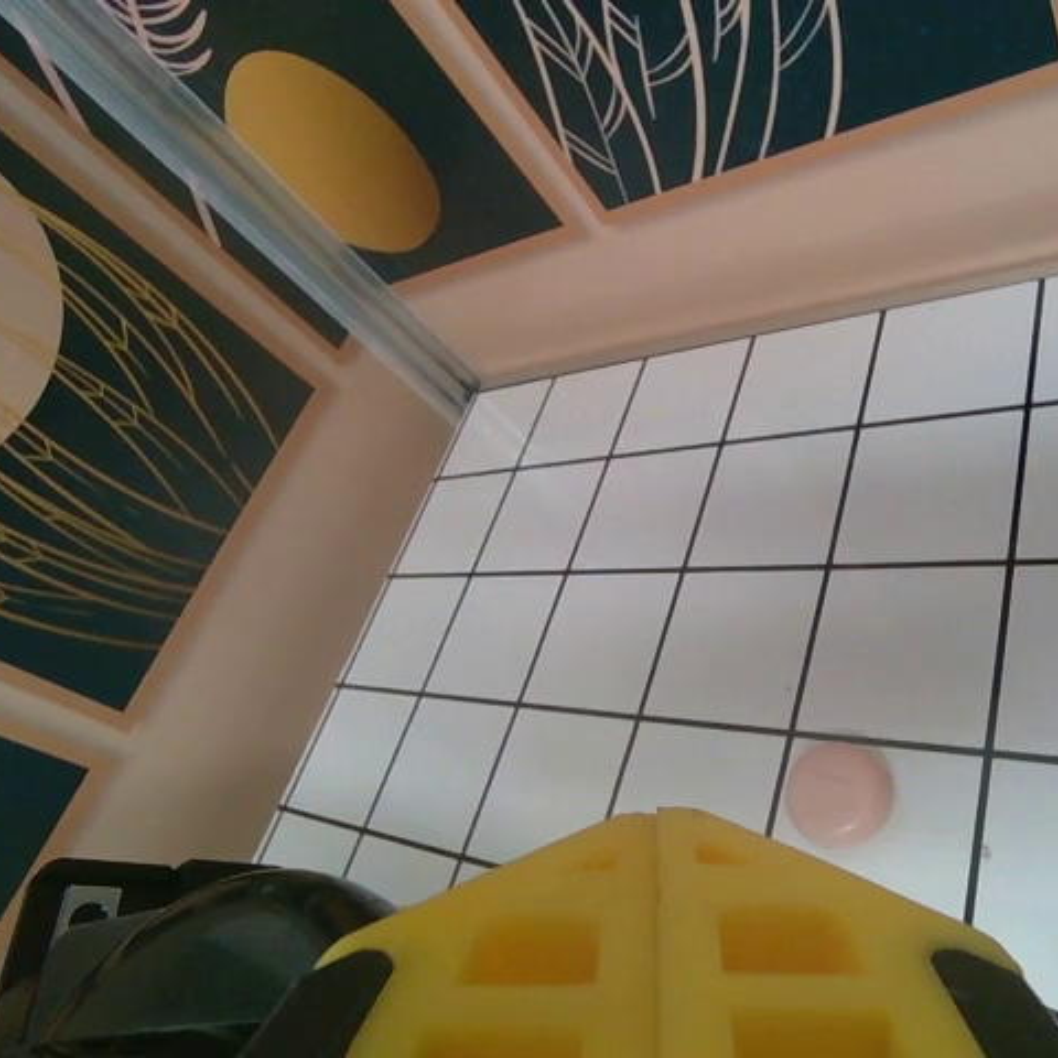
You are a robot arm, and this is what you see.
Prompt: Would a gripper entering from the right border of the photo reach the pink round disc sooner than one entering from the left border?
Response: yes

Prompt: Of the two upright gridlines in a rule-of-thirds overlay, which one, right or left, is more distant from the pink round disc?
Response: left

